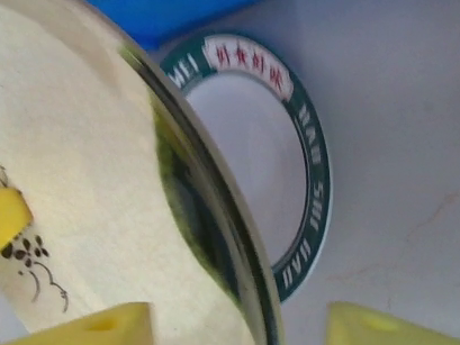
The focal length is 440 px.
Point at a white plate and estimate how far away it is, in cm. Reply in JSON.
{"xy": [252, 105], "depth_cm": 27.0}
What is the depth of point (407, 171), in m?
0.21
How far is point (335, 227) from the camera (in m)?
0.24
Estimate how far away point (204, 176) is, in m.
0.09
